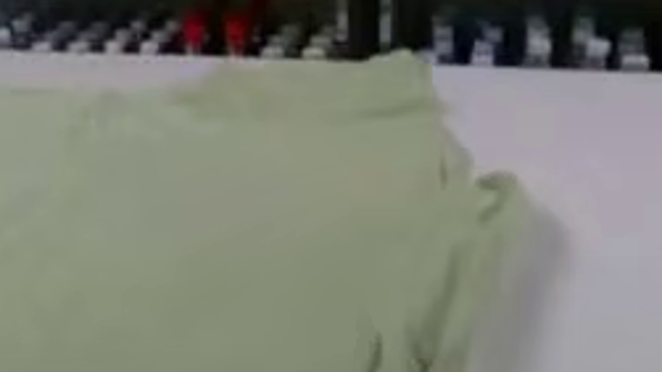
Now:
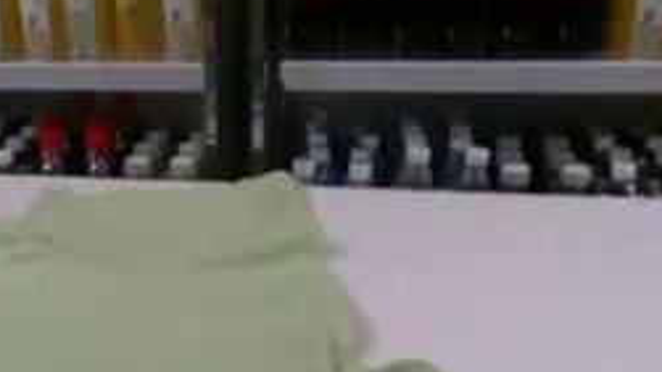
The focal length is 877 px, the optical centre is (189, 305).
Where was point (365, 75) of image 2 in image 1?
out of view
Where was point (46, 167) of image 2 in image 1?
[189, 58]
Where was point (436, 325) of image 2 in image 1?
[512, 166]
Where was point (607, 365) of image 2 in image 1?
[639, 194]
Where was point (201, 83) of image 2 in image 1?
out of view
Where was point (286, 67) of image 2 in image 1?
out of view
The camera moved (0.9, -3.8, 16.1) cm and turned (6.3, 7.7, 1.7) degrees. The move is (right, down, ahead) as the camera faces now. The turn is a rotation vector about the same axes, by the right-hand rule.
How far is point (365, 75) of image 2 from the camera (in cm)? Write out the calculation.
Match in image 1: out of view, so can't triangulate
Estimated depth ≈ 119.9 cm
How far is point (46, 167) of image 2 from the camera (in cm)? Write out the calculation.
Match in image 1: (189, 58)
Lens distortion: small
Corrected for the turn = (189, 58) rotated by (-6.3, -7.7, -1.7) degrees = (66, 159)
Parallax in x = 66 − 46 = 20 px
Pixels from centre = 66 − 189 = -123 px
Depth = (focal length × move right − pixels from centre × move ahead) / parallax = (877 × 0.9 − (-123) × 16.1) / 20 = (789.3 − (-1980.3)) / 20 = 2769.6 / 20 = 138.5 cm
